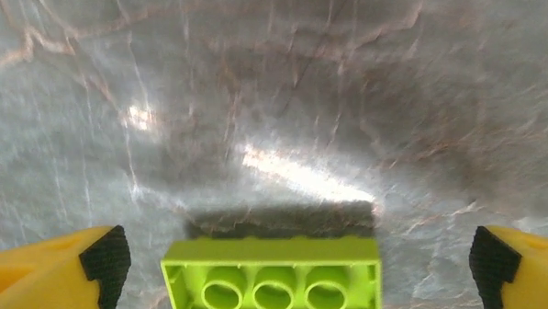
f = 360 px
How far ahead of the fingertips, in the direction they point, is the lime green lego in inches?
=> 0.3
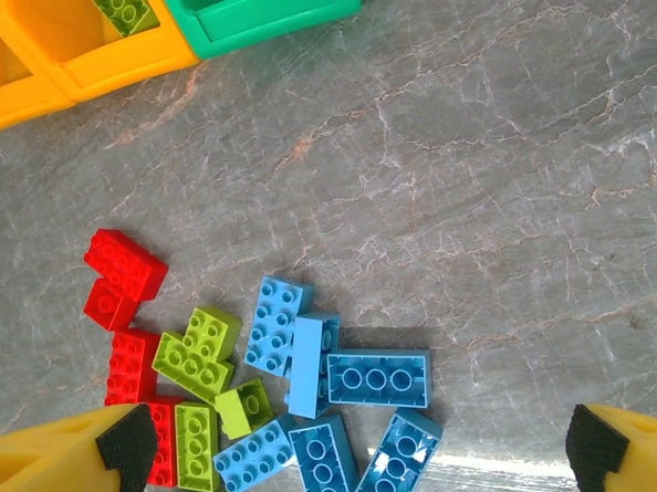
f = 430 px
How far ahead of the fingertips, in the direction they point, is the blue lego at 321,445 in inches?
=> 5.5
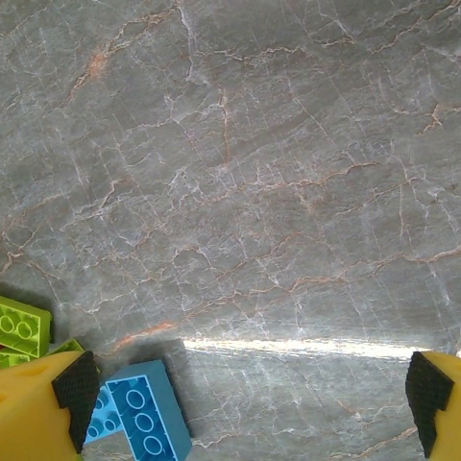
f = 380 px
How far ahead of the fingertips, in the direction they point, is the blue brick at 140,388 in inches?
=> 3.8
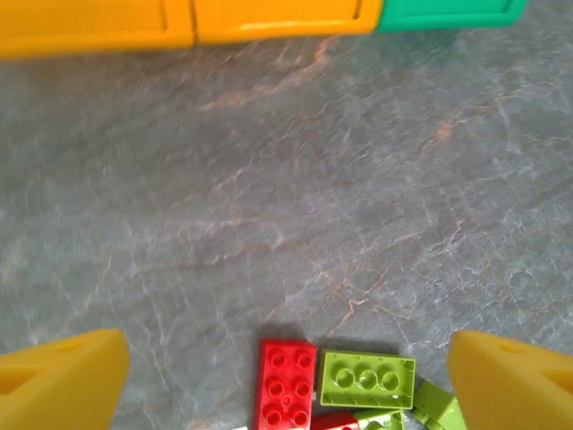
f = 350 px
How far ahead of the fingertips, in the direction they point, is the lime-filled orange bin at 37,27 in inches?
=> 5.3
